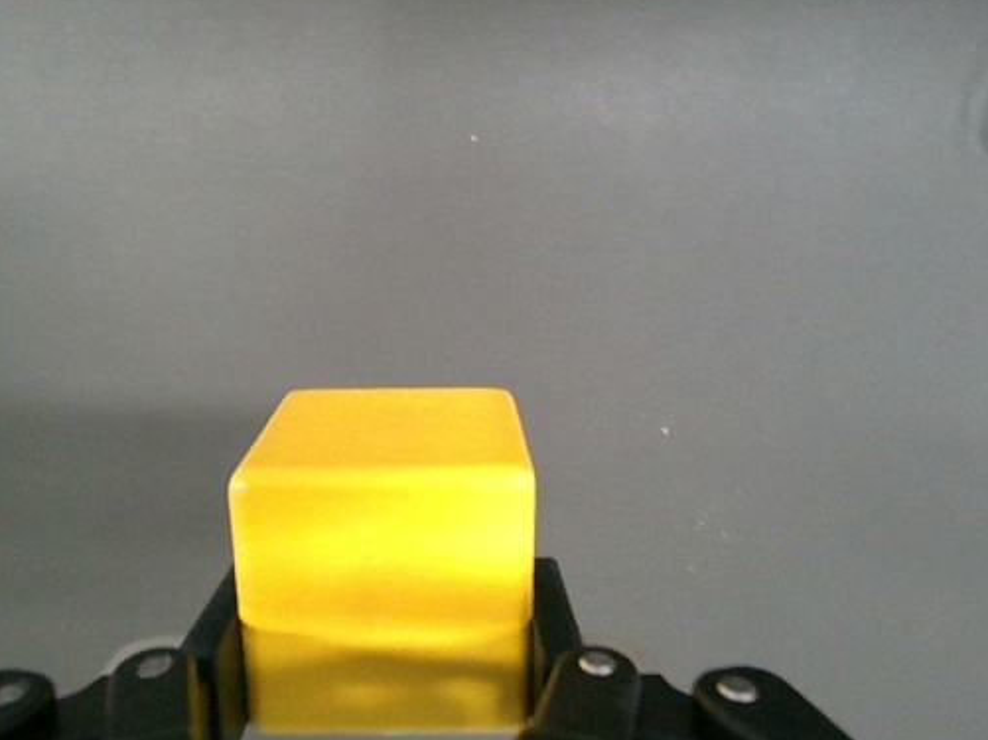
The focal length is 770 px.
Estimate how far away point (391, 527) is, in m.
0.125
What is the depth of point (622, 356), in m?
0.520
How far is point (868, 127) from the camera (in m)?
0.484
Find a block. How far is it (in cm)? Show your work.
Pixel: (381, 502)
Edge pixels: (235, 560), (531, 560)
Span in the image = 531 - 235 = 296 px
True span ≈ 4.9 cm
Depth = focal length × true span / span in the image = 770 × 4.9 / 296 = 12.7 cm
